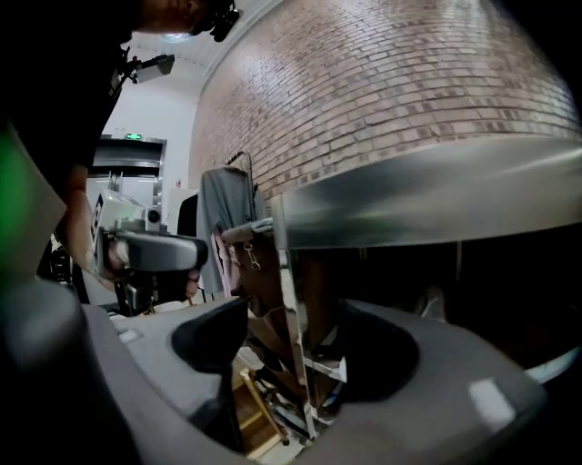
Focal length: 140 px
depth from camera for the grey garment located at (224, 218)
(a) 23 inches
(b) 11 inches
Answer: a
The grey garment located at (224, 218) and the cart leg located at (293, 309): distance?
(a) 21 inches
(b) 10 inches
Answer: a
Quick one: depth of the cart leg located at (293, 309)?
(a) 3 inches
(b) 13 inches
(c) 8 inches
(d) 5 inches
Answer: c
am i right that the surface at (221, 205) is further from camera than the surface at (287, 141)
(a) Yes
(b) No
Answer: b
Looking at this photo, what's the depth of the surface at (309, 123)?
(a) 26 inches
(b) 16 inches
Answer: a
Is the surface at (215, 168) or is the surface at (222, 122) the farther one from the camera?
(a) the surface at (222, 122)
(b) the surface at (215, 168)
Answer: a
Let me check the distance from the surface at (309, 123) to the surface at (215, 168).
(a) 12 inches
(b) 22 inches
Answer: b
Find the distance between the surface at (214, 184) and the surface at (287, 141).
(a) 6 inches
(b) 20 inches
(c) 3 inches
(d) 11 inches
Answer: b
